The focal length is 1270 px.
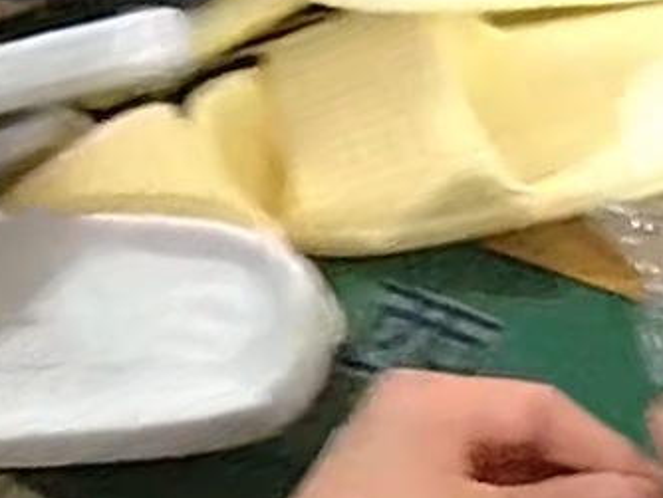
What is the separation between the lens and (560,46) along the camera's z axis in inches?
22.51

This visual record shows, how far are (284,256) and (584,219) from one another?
147mm

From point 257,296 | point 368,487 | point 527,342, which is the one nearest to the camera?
point 368,487

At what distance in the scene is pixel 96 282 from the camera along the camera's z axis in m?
0.481

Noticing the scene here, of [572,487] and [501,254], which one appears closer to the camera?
[572,487]

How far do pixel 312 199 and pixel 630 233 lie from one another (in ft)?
0.440

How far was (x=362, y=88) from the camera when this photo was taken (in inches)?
22.30

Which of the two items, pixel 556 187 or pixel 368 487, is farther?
pixel 556 187

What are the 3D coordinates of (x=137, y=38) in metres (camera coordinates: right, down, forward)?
(-0.076, -0.082, 0.493)

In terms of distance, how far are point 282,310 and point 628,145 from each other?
18.6 centimetres

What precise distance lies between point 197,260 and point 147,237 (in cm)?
2.1

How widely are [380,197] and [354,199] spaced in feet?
0.037

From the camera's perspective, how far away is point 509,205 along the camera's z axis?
1.807 ft

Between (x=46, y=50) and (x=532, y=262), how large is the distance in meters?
0.228

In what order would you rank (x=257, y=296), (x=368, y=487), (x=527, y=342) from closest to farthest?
(x=368, y=487)
(x=257, y=296)
(x=527, y=342)

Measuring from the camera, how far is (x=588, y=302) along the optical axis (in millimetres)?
548

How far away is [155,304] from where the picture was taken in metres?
0.477

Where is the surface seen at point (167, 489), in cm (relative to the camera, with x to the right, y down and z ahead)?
(-6.2, 9.1, 47.9)

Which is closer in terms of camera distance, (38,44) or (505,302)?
(38,44)

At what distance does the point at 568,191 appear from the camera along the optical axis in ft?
1.813

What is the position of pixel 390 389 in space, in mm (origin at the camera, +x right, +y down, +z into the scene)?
(18, 44, 400)

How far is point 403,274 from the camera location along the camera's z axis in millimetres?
568

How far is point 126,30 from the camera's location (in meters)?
0.491
